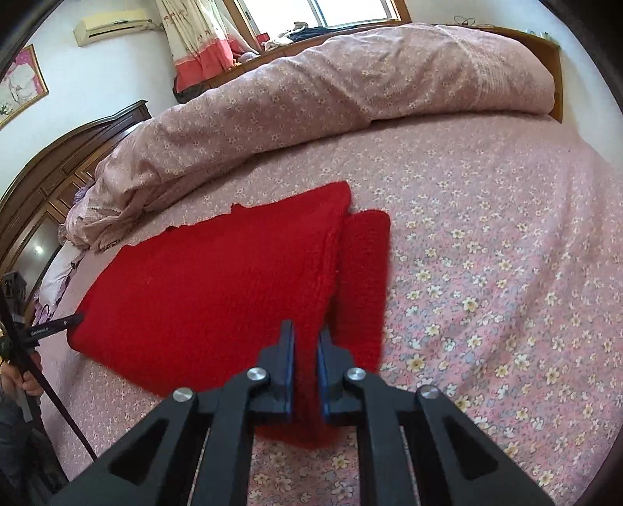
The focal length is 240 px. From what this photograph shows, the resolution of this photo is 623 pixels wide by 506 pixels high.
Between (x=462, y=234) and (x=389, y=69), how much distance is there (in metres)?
0.298

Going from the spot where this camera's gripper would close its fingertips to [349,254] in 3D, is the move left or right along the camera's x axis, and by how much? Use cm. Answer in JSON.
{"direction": "right", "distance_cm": 3.0}

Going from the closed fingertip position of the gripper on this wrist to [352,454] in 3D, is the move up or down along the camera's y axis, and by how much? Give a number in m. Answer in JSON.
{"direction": "down", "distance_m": 0.068}

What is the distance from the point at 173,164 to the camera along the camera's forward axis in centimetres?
36.5

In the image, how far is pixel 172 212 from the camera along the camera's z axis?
0.414 metres

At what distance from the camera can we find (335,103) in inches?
11.86

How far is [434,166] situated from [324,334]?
9.30 inches

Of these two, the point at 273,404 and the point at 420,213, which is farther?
the point at 420,213

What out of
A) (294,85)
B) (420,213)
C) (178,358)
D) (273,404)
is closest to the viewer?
(273,404)

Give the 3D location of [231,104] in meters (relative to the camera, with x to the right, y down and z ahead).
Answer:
(-0.112, -0.258, 0.306)

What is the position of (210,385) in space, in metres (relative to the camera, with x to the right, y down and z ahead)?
(-0.056, 0.072, 0.126)

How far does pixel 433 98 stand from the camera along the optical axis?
26.8 centimetres

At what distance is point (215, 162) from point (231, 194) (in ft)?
0.255

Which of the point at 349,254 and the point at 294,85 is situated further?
the point at 294,85

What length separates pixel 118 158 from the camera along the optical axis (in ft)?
1.457

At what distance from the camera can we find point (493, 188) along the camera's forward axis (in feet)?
0.574

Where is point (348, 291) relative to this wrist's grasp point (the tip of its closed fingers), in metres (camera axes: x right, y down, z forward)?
(0.027, -0.022, 0.012)

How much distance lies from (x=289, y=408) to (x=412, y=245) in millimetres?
158

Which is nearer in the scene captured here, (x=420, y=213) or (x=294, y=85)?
(x=420, y=213)

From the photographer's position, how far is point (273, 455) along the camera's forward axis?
0.114 meters

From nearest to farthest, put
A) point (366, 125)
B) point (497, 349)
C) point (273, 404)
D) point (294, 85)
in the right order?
point (273, 404) < point (497, 349) < point (294, 85) < point (366, 125)

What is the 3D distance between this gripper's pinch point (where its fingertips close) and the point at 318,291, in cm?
2.6

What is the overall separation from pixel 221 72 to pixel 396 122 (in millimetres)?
2152

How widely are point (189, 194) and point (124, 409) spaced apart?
0.406 m

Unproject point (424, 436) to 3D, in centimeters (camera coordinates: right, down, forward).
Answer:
(3.7, 5.0, 5.0)

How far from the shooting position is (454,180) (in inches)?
7.96

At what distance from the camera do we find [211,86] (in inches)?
64.96
